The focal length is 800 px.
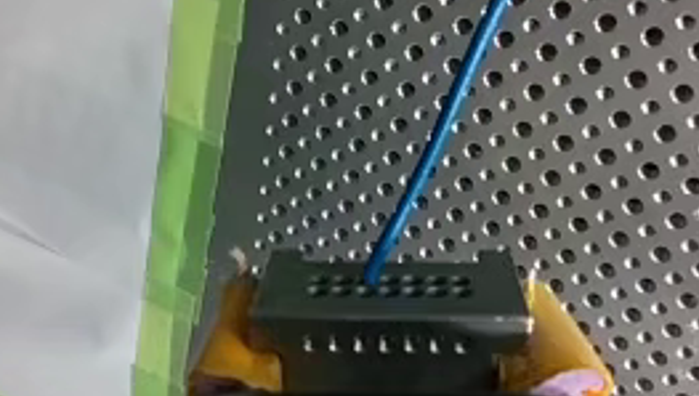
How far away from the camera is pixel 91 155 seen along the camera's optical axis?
0.516 meters

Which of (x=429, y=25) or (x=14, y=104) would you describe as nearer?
(x=429, y=25)

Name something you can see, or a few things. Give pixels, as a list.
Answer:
- black connector (384, 301)
- blue cable (471, 54)

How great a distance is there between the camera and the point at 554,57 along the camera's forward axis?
13.99 inches

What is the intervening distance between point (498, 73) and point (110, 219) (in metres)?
0.287

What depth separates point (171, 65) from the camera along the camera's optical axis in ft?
1.465

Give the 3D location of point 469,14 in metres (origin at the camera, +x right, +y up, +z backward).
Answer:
(0.054, 0.083, -0.362)

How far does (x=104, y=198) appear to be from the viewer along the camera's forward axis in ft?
1.733

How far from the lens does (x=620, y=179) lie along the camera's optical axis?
374 mm

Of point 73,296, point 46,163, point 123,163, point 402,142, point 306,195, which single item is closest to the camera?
point 402,142

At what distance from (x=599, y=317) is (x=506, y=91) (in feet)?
0.431

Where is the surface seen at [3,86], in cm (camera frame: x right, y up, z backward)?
(-22.2, 7.2, -52.5)

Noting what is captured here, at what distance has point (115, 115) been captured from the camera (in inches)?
19.22

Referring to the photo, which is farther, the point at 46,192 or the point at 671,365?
the point at 46,192

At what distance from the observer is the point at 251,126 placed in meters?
0.444

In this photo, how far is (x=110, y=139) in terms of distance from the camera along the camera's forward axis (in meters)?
0.500

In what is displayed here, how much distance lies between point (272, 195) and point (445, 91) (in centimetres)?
12.9

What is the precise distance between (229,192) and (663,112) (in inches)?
9.69
